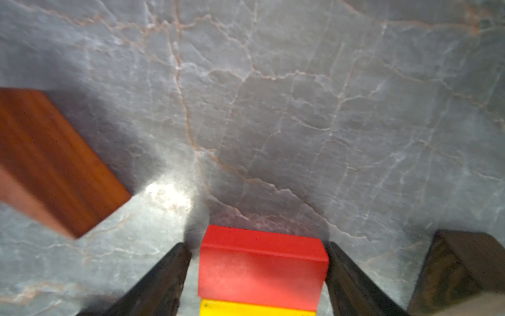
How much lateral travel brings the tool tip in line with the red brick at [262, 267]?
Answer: Right: 0.004 meters
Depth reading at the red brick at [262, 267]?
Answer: 0.081 meters
